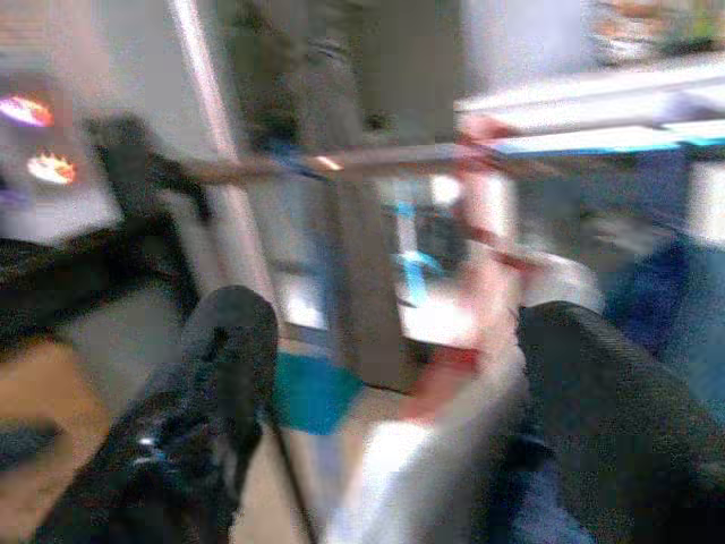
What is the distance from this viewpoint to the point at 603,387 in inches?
2.88

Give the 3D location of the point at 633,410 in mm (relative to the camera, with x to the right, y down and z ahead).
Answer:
(40, 21, 67)

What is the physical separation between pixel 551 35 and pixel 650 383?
1040 millimetres

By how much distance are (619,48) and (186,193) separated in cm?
82.8

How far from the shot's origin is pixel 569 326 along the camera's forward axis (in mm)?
85

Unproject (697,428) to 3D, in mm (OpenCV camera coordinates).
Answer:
(44, 21, 60)

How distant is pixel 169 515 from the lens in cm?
6.3

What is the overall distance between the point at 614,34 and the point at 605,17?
0.145 ft

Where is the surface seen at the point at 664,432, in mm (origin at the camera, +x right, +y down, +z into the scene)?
(41, 22, 62)

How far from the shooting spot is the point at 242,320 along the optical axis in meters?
0.08

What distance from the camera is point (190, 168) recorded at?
41.9 centimetres

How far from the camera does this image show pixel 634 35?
82.4cm

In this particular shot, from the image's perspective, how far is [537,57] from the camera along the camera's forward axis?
37.14 inches

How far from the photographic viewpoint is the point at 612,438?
6.9 centimetres

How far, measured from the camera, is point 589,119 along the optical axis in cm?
62.6
